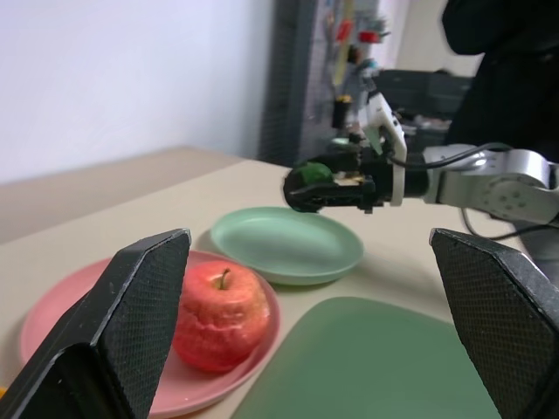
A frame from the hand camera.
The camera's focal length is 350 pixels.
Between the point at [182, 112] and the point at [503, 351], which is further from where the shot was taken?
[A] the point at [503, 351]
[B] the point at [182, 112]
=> B
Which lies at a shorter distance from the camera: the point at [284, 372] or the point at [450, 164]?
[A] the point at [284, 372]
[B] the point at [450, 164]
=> A
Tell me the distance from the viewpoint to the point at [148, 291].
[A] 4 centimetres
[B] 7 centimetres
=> B
